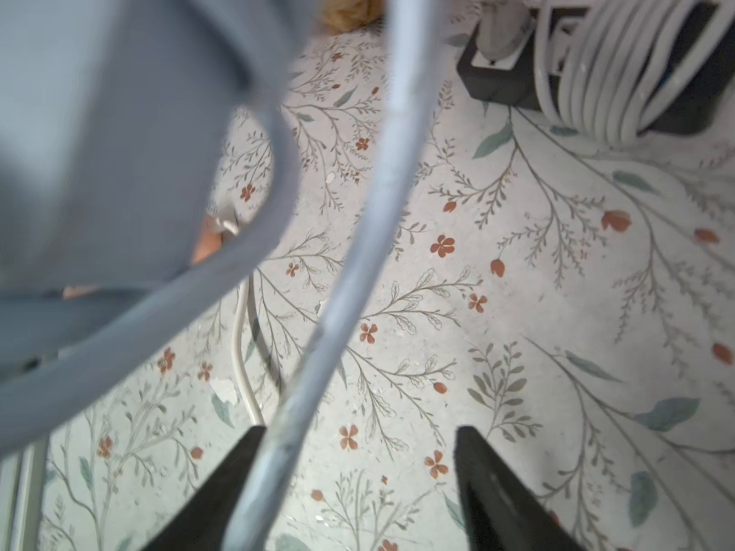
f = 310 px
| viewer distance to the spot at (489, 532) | 8 cm |
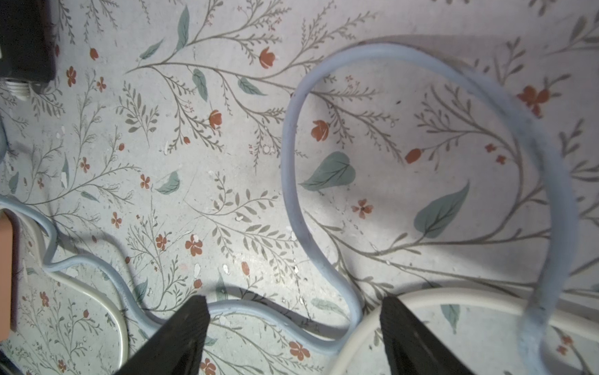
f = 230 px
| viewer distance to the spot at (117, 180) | 21 cm |
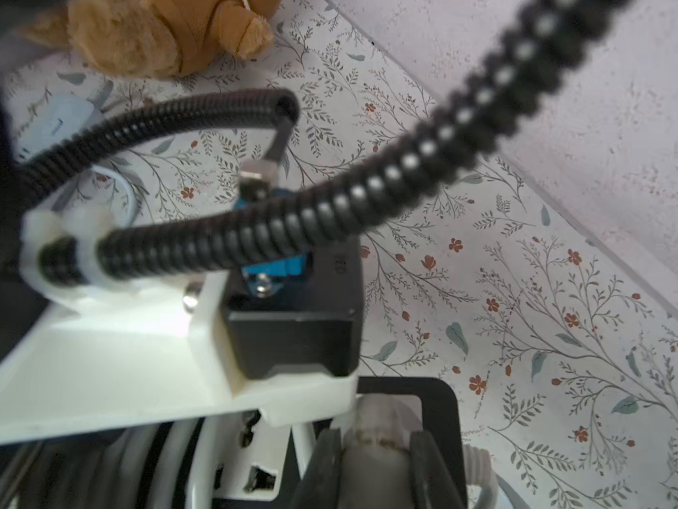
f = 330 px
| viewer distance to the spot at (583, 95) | 34 cm |
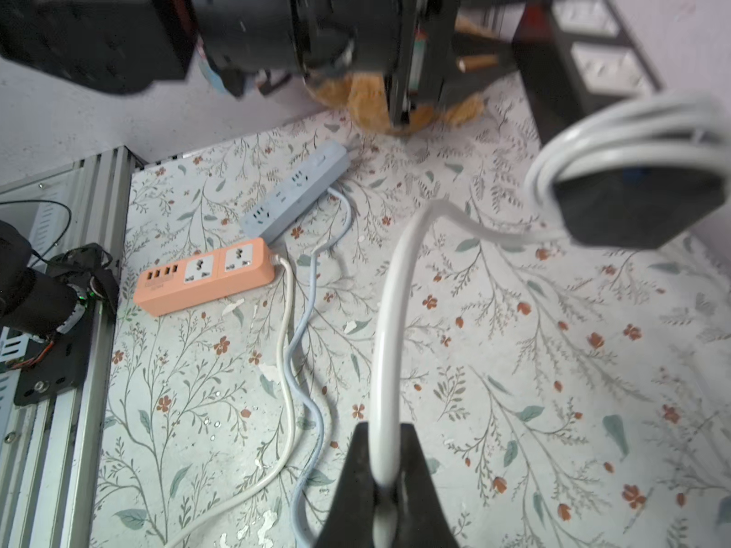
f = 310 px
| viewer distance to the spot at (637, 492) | 25 cm |
